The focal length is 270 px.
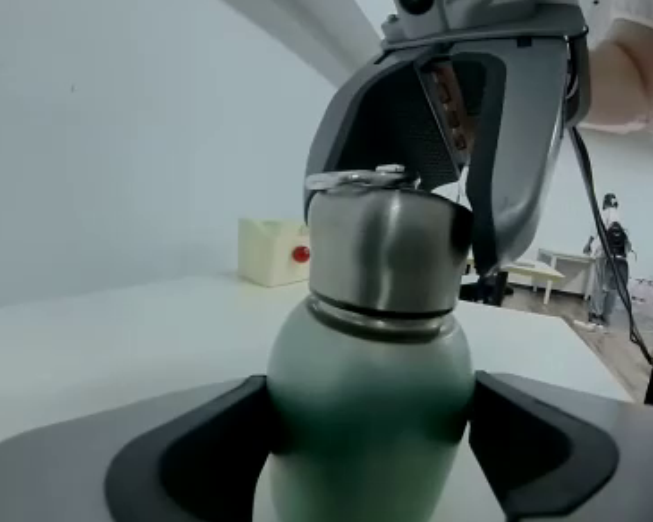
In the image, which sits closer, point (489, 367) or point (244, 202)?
point (489, 367)

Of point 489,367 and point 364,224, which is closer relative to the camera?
point 364,224

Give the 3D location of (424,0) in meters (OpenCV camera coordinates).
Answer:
(0.044, -0.129, 0.093)

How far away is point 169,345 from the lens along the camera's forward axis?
0.799ft

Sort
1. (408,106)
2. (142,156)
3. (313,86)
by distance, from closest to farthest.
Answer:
(408,106)
(142,156)
(313,86)

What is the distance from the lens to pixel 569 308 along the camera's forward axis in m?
2.577

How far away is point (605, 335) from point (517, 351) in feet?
10.202

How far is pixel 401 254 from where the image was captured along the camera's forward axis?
77 millimetres

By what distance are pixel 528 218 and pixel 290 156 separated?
30.19 inches

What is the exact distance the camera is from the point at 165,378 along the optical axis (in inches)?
7.70

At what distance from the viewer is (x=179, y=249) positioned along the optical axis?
531 millimetres

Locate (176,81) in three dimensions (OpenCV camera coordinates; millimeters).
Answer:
(-299, -333, 428)

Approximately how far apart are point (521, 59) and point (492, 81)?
1.7 centimetres

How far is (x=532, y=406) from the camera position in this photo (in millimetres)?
66

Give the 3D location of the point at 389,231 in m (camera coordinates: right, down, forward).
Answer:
(0.018, -0.009, 0.077)

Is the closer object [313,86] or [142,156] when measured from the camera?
[142,156]

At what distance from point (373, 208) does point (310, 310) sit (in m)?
0.042

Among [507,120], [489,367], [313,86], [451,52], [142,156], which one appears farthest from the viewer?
[313,86]

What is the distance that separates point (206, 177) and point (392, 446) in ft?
1.950

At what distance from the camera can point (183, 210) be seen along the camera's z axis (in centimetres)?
52.0

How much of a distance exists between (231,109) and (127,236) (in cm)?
34.6

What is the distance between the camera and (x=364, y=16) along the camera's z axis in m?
0.616

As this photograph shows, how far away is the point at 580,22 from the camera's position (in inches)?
2.22
